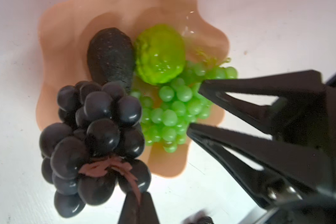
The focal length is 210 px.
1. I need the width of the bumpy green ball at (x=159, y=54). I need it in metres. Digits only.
0.060
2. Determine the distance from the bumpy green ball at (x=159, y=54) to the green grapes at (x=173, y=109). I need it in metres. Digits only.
0.063
